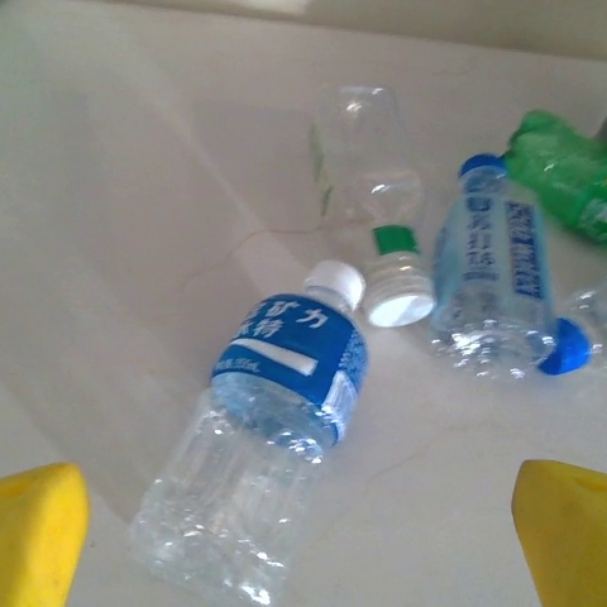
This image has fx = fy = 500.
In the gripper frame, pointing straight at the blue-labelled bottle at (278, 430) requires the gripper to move down.
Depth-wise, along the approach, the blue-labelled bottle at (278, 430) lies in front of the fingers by 3.4 inches.
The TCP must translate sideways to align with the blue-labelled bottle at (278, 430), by 0.3 inches left.
